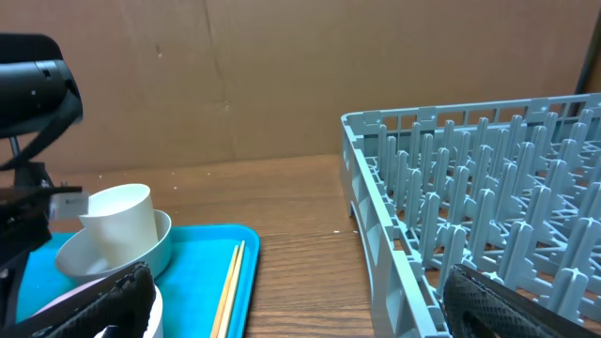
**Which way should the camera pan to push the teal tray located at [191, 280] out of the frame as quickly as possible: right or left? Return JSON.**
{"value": "right"}

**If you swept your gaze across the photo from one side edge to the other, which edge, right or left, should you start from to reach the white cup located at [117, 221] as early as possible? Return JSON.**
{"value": "left"}

